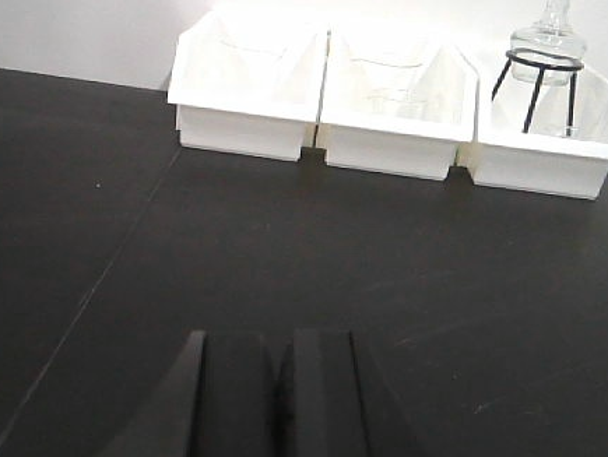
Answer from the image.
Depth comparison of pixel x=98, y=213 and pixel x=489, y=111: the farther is pixel x=489, y=111.
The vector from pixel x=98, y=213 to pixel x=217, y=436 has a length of 51.6 centimeters.
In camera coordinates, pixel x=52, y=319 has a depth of 43.7 centimeters.
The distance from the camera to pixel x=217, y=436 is 8.9 centimeters.
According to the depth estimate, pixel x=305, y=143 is 76.8 centimeters from the camera.
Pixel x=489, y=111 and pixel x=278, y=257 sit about 30.6 centimeters from each other.
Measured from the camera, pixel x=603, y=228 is 68.3 centimeters away.
